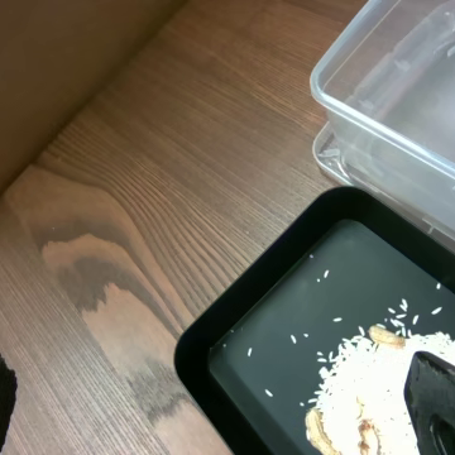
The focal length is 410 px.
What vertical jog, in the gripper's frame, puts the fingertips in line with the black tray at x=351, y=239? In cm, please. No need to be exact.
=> 8 centimeters down
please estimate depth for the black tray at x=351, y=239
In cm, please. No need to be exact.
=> 32 centimeters
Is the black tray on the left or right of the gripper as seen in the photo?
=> right
